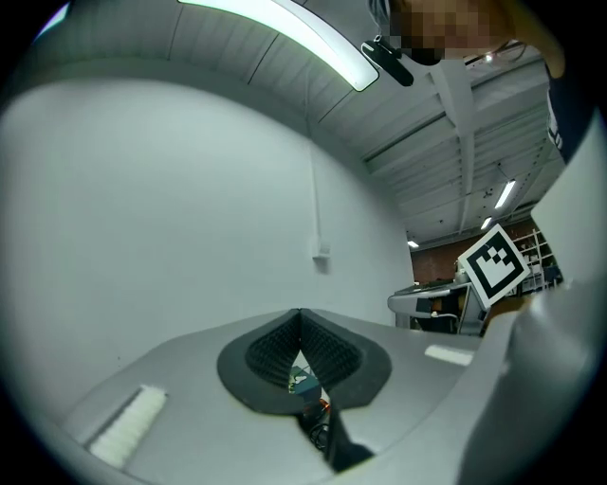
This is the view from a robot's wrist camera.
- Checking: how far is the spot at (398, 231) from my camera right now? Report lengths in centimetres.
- I'd estimate 178.0 centimetres.
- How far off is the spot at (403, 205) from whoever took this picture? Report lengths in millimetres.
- It's about 2659 millimetres away.
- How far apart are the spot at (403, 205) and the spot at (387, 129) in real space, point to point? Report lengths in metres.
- That's roughly 1.987 metres.
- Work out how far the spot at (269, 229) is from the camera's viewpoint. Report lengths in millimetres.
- That's 583 millimetres.
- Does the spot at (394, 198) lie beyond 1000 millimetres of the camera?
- yes
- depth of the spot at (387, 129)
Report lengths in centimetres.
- Its depth is about 118.1 centimetres.
